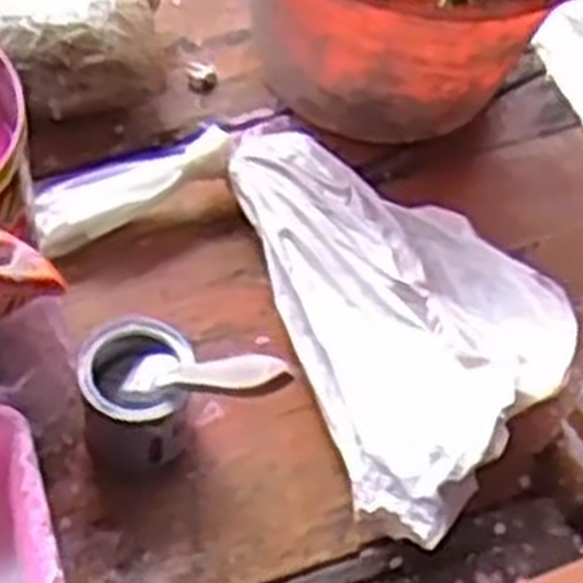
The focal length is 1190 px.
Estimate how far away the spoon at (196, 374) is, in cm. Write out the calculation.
Edge pixels: (127, 375), (292, 373)
Actual span across the line of sight ≈ 7.7 cm
Apparent span = sqrt((292 - 127)^2 + (375 - 373)^2) = 165 px
Distance from the camera = focal length * actual span / apparent span = 1190 * 7.7 / 165 = 55.5 cm
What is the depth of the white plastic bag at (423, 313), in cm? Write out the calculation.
Edge pixels: (231, 148), (564, 385)
Actual span across the line of sight ≈ 22.1 cm
Apparent span = sqrt((564 - 231)^2 + (385 - 148)^2) = 409 px
Distance from the camera = focal length * actual span / apparent span = 1190 * 22.1 / 409 = 64.3 cm
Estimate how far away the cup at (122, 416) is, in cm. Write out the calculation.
Edge pixels: (135, 318), (135, 474)
Actual span across the line of sight ≈ 7.9 cm
Apparent span = 474 - 318 = 156 px
Distance from the camera = focal length * actual span / apparent span = 1190 * 7.9 / 156 = 60.3 cm
